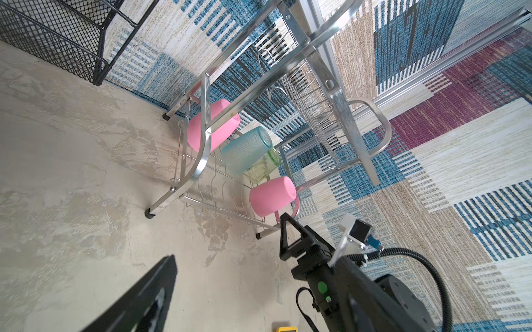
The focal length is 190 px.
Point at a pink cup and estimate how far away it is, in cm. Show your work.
Location: (272, 195)
Edge pixels: (251, 205), (294, 185)
Apparent size = √((294 − 251)² + (205 − 185)²) = 47 px
Real size ≈ 11.9 cm
Depth = focal length × real size / apparent size = 190 × 11.9 / 47 = 48.1 cm
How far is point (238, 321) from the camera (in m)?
0.357
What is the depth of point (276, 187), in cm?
45.1
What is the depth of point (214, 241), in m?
0.396
